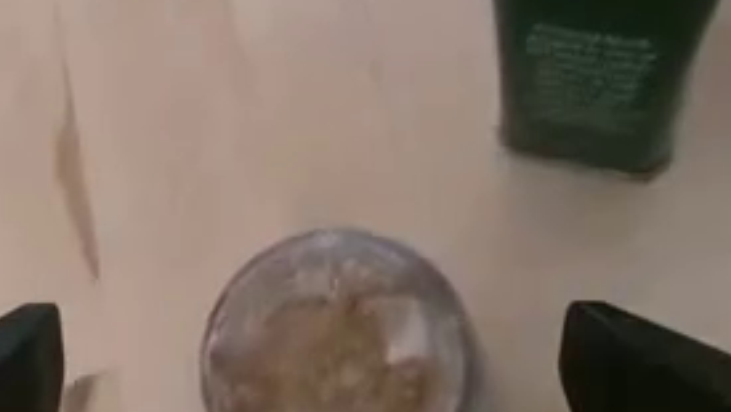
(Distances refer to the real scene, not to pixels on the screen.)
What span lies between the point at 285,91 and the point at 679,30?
0.306 ft

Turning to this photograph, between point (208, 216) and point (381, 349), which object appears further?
point (208, 216)

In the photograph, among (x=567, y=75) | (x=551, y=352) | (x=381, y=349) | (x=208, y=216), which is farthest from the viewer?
(x=208, y=216)

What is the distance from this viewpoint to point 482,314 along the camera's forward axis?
0.559ft

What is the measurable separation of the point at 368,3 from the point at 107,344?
0.095 m

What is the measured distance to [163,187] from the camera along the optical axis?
19.1cm

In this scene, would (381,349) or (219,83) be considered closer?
(381,349)

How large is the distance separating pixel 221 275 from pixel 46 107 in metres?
0.065

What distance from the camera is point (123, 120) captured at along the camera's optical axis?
0.198 meters

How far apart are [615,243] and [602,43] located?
53 mm

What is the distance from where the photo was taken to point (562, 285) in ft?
0.557

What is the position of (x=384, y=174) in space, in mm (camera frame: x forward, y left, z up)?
(183, -3, 7)

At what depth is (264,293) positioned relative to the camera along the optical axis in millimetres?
120

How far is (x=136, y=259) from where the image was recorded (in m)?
0.187

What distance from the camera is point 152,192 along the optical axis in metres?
0.191

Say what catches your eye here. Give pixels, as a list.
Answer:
- tiny clear glass jar (341, 365)

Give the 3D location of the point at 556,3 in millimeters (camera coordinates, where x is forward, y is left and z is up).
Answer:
(122, -25, 27)

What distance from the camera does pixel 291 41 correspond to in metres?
0.197
